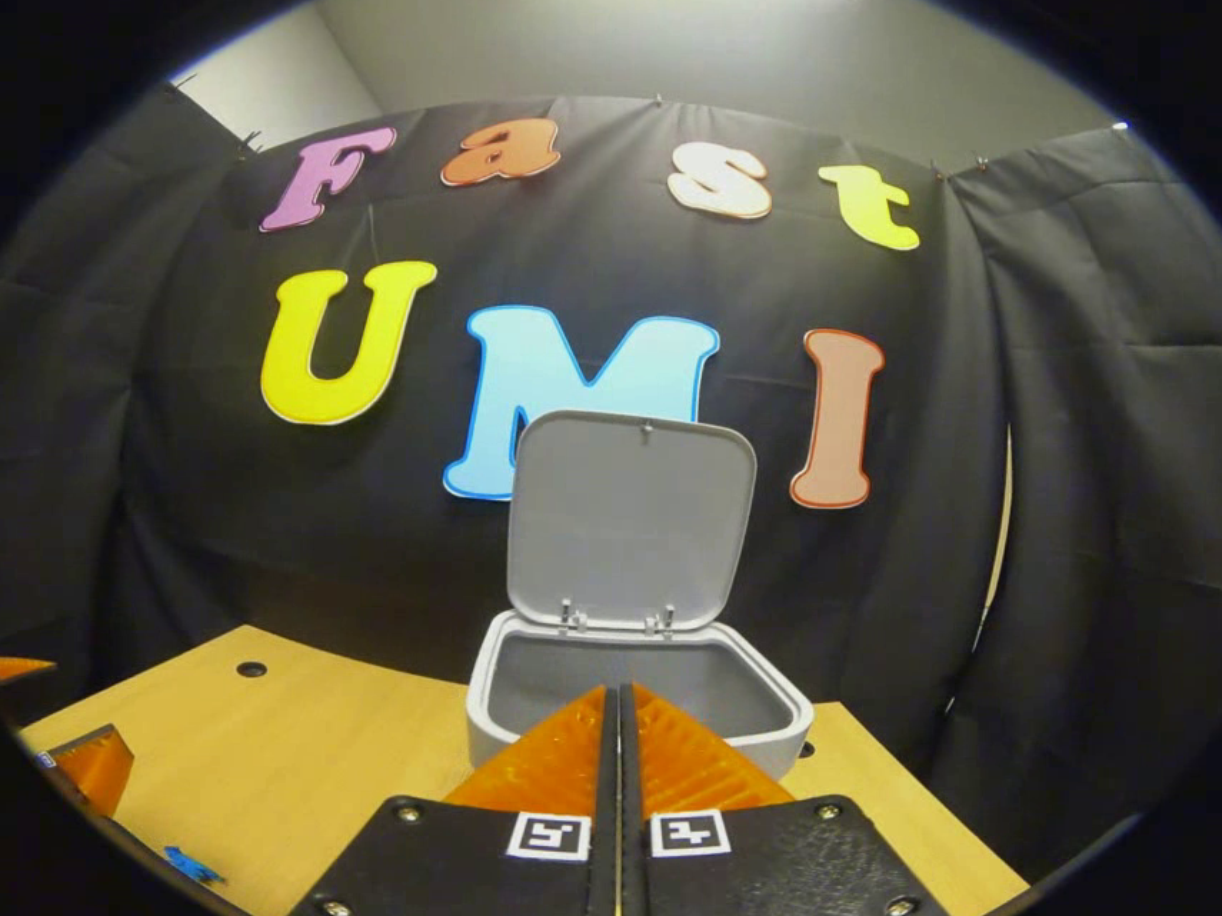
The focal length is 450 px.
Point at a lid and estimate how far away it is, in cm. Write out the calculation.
Location: (633, 483)
Opposite edges: (509, 511), (743, 535)
Size in pixels = sqrt((743 - 509)^2 + (535 - 511)^2) = 235 px
True size: about 18.5 cm
Depth = focal length * true size / size in pixels = 450 * 18.5 / 235 = 35.4 cm
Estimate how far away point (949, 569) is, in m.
0.617
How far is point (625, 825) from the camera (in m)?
0.069
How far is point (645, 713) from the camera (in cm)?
12.9
